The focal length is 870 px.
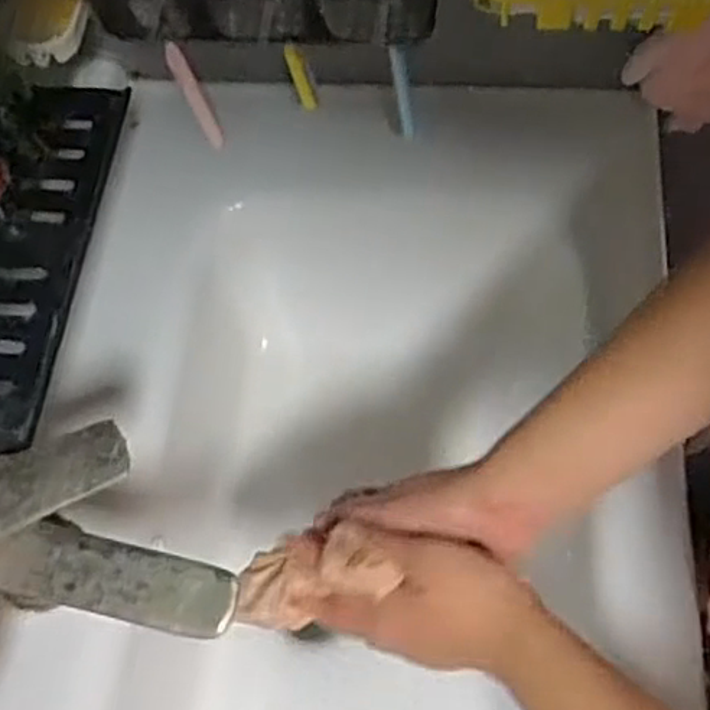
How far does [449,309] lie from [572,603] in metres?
0.265

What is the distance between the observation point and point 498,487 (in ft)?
1.598

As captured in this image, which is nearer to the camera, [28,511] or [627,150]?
[28,511]

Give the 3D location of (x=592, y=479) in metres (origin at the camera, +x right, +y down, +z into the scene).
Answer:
(0.129, 0.064, 0.476)

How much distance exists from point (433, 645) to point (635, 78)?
44.3 centimetres

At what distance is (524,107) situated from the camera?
0.724 metres

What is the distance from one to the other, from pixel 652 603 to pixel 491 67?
0.435 meters

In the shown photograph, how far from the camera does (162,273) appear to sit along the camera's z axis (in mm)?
750

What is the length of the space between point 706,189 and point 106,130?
1.636 feet

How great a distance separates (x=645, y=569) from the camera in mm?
612

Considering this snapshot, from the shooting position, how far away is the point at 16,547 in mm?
503

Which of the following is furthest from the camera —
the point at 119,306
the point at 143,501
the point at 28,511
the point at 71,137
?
the point at 119,306

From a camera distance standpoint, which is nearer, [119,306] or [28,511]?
[28,511]

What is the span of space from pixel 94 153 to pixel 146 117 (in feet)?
0.623

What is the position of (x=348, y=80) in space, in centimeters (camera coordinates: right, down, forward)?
(-0.6, -24.2, 73.3)

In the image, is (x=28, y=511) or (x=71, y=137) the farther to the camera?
(x=71, y=137)

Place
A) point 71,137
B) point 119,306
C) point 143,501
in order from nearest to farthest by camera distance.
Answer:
point 71,137 → point 143,501 → point 119,306

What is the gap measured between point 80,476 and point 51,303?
0.121 meters

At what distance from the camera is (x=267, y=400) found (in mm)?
778

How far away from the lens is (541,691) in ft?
1.438

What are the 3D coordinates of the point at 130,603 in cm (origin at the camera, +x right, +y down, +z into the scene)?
(-11.6, 12.5, 49.9)

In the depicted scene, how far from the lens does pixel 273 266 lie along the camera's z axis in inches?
30.01

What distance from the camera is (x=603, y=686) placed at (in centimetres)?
43.4
